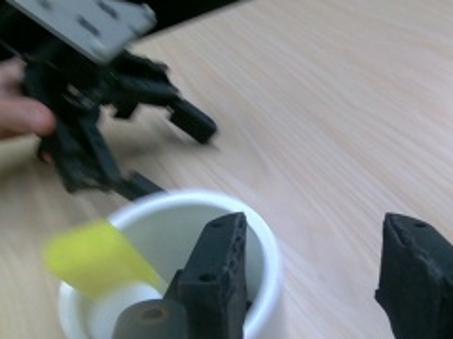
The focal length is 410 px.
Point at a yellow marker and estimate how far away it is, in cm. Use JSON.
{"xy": [93, 258], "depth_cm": 13.0}
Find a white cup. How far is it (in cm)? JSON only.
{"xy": [162, 220], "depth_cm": 18.9}
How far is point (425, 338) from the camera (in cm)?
8.1
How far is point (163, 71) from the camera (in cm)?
32.9
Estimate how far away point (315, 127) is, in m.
0.36
